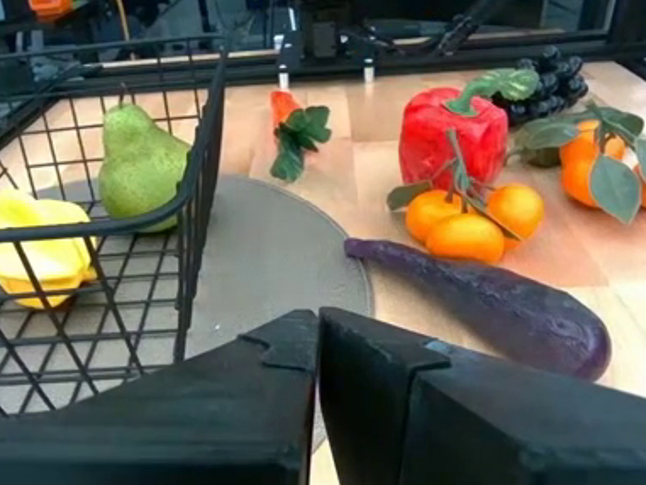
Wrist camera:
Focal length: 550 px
Input: the depth at the green pear-shaped fruit at column 136, row 167? A rough figure will do.
Output: 38 cm
Input: Let me know the depth of the spot at pixel column 541, row 95. A rough figure will do.
Output: 53 cm
Input: Depth reading at the spot at pixel column 329, row 0? A rough figure will do.
Output: 66 cm
Input: From the camera's point of view, which is nearer: the spot at pixel column 634, row 53 or the spot at pixel column 306, row 156?
Output: the spot at pixel column 306, row 156
Input: What is the depth value of the spot at pixel column 165, row 77? A rough figure will do.
Output: 73 cm
Input: Estimate the distance that separates the spot at pixel column 634, row 53 and the green pear-shaped fruit at column 136, row 167. A rough figure will do.
Output: 64 cm
Input: Tell me if the spot at pixel column 270, row 280 is beyond 21 cm from the camera.
Output: yes
